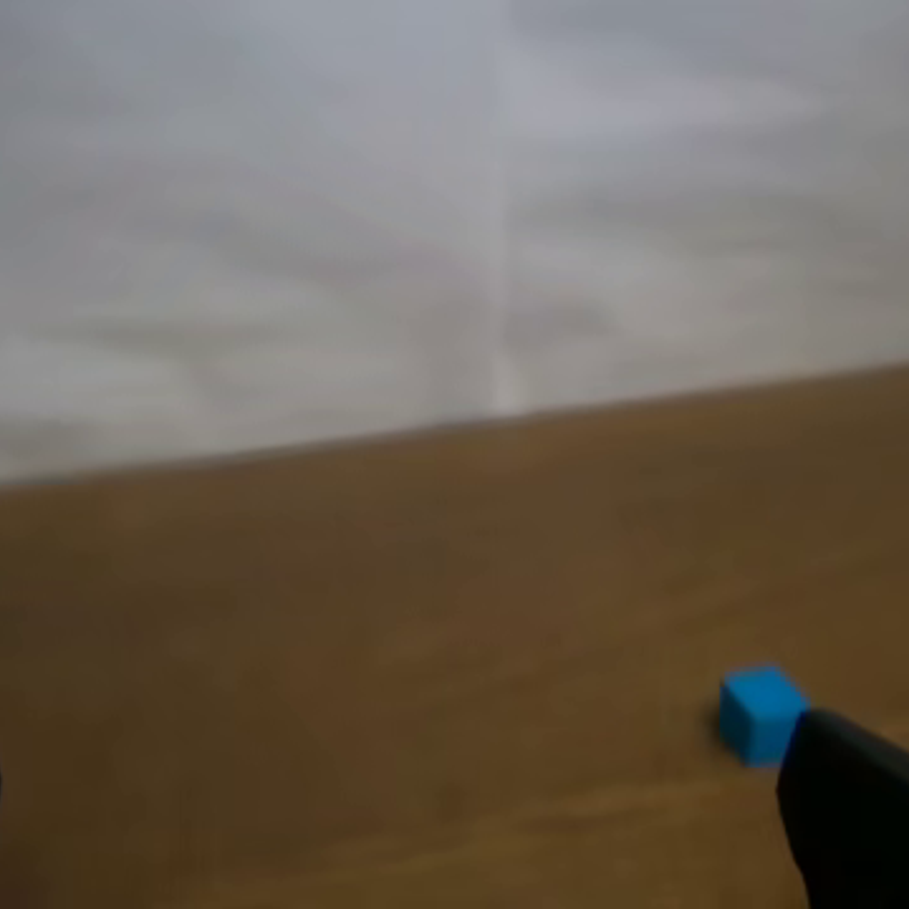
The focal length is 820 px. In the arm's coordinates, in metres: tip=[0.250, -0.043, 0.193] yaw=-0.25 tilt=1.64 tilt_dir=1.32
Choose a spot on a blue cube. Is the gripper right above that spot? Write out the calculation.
Blue cube: at (763, 705)
Spot straight below the gripper: below the picture
Offset right in the picture: about 0.142 m
Offset up in the picture: about 0.218 m
Picture right, in the arm's axes = (cos(yaw), sin(yaw)) = (cos(-0.25), sin(-0.25)) = (0.969, -0.247)
Picture up, in the arm's axes = (-sin(yaw), cos(yaw)) = (0.247, 0.969)
Move = offset right * picture right + offset up * picture up = 0.142 * (0.969, -0.247) + 0.218 * (0.247, 0.969) = (0.191, 0.176) m
New position = tip + move = (0.250, -0.043) + (0.191, 0.176) = (0.441, 0.133) m
Length of the move = sqrt(0.191^2 + 0.176^2) = 0.260 m
Lined up (within 0.02 m)? 0.260 >= 0.02, so no
